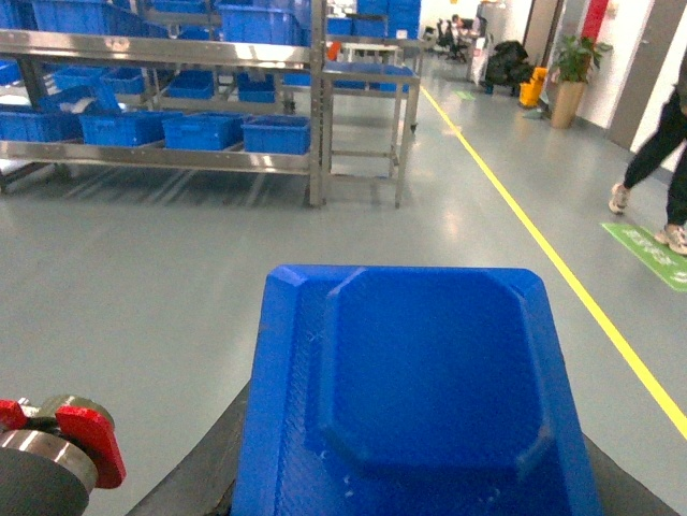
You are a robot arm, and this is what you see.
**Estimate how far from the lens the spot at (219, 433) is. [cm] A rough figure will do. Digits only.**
7

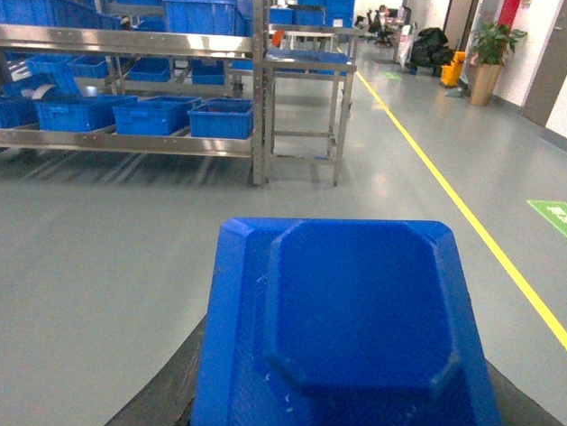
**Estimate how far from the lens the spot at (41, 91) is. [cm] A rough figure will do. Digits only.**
246

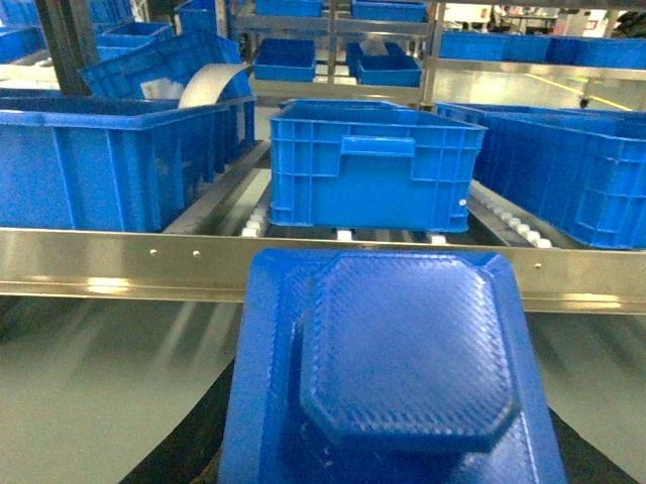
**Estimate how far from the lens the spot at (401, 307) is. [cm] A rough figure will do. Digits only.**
7

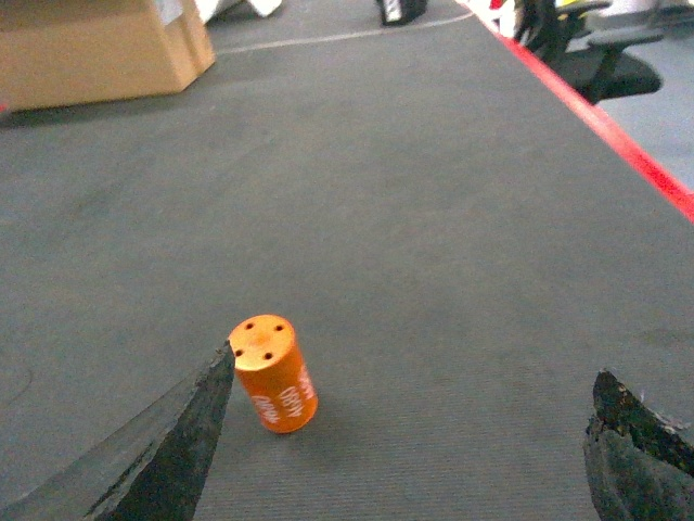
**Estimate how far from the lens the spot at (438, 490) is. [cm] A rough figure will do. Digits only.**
27

